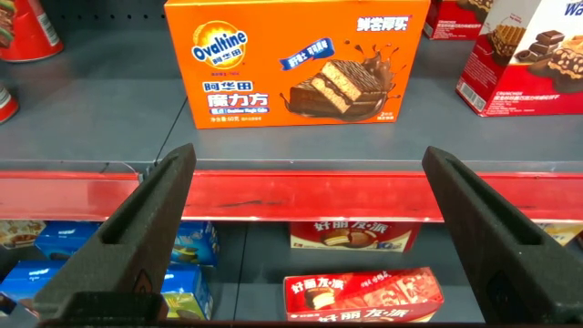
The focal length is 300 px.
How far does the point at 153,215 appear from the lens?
83 millimetres

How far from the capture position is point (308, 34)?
210 mm

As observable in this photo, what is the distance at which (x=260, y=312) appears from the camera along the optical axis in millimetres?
546

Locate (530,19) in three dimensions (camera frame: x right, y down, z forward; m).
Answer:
(0.172, -0.103, 0.212)

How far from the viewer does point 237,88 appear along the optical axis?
0.776ft

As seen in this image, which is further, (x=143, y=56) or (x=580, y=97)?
(x=143, y=56)

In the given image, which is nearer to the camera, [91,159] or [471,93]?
[91,159]

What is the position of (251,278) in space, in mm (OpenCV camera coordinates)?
(-76, 231, 595)

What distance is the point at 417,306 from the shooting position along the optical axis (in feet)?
1.49

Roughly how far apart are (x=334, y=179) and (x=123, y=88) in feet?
0.84

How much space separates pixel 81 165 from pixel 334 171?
0.662 feet

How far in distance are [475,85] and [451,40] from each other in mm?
171

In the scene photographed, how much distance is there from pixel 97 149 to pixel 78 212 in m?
0.05

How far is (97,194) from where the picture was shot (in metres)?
0.24

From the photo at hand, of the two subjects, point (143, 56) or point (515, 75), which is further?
point (143, 56)

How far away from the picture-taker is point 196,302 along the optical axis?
0.48m

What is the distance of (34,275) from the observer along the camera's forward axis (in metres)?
0.47

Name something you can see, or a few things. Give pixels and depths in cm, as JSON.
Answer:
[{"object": "orange box", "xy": [295, 59], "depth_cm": 22.2}]
